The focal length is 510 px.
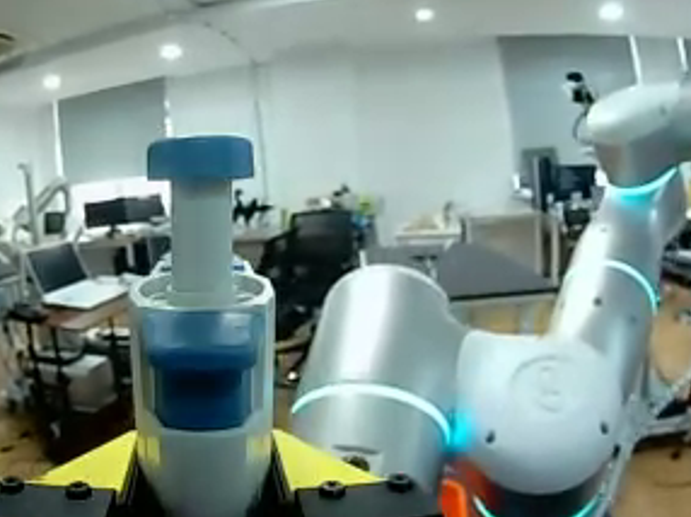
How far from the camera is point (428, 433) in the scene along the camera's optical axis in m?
0.273

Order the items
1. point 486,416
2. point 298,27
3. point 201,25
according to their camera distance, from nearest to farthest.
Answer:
point 486,416, point 201,25, point 298,27

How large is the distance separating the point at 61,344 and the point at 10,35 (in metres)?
2.592

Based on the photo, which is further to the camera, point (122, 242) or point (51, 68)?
point (122, 242)

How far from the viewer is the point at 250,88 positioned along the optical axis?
5236mm

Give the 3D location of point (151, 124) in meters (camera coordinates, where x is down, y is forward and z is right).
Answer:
(-1.550, 5.416, -2.171)

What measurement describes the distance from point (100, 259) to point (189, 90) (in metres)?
2.145

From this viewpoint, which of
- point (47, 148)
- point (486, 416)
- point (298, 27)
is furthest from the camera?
point (47, 148)

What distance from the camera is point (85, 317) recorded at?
182.5cm

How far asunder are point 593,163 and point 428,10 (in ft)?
7.984

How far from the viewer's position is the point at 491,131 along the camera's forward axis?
5121 mm

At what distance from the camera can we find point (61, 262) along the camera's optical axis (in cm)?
211.6

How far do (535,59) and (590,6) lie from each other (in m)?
1.141

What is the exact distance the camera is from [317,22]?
4.140 metres

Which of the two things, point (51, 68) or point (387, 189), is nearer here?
point (51, 68)

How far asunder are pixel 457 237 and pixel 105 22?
318.0 centimetres

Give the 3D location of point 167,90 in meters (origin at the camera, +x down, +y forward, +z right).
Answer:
(-1.911, 5.311, -1.931)

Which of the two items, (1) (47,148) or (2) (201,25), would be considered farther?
(1) (47,148)

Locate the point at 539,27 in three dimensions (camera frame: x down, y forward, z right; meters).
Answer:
(-2.243, 4.617, 2.123)

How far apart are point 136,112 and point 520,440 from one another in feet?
19.631

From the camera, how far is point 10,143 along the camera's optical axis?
493.6 centimetres

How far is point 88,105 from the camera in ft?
17.830

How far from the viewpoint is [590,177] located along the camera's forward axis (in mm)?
4928
